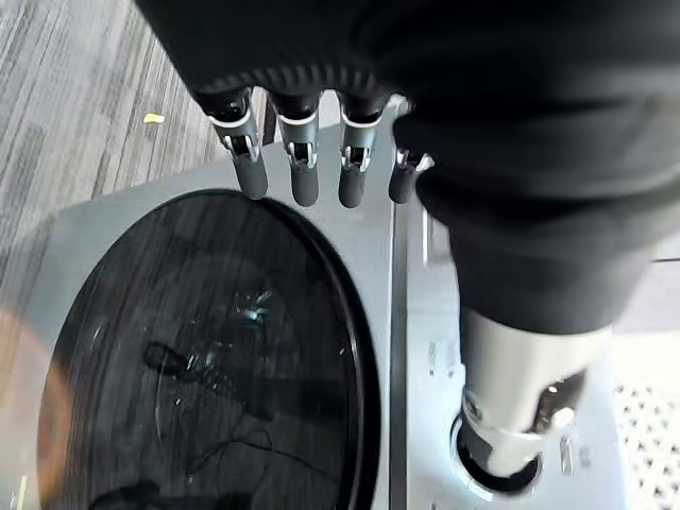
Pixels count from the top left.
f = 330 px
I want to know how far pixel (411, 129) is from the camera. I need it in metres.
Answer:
Its depth is about 0.06 metres.
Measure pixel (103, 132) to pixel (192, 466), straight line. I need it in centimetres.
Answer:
I get 71 centimetres.
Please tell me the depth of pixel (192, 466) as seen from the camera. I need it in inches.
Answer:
Close to 13 inches.
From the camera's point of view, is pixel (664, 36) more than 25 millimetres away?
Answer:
yes
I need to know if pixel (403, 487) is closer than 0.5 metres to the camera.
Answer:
yes
